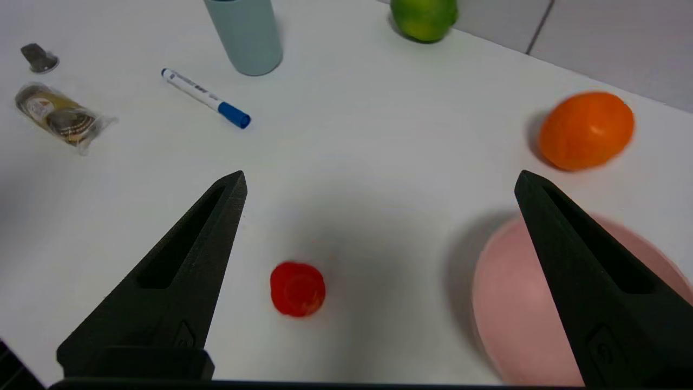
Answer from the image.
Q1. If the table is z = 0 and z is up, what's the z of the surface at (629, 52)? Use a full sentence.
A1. Measured up from the table, the surface at (629, 52) is at 4.4 centimetres.

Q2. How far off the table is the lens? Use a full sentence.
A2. The camera is 31.8 centimetres above the table.

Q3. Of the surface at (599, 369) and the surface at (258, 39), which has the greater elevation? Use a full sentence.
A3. The one that's higher is the surface at (599, 369).

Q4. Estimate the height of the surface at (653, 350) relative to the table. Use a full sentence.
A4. The surface at (653, 350) is 25.0 centimetres above the table.

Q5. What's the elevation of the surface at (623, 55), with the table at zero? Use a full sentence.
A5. Measured up from the table, the surface at (623, 55) is at 3.9 centimetres.

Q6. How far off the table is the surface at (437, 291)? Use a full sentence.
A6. Measured up from the table, the surface at (437, 291) is at 0.0 centimetres.

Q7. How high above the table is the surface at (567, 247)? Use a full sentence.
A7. Measured up from the table, the surface at (567, 247) is at 23.3 centimetres.

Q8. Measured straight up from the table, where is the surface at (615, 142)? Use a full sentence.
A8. Relative to the table, the height of the surface at (615, 142) is 5.8 centimetres.

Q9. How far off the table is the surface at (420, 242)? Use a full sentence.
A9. Relative to the table, the height of the surface at (420, 242) is 0.0 centimetres.

